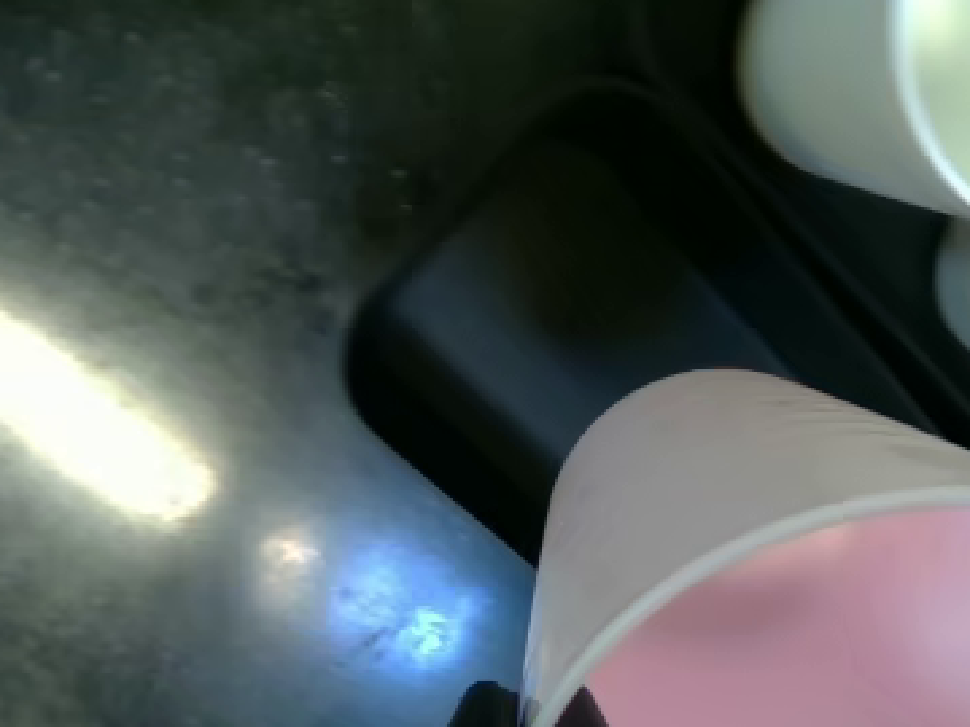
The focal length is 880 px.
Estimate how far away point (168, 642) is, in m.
0.23
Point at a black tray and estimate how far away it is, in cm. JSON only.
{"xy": [602, 278], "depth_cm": 22.4}
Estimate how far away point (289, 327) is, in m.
0.21
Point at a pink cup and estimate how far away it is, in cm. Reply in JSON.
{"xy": [944, 687], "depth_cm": 13.2}
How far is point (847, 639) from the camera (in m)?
0.15
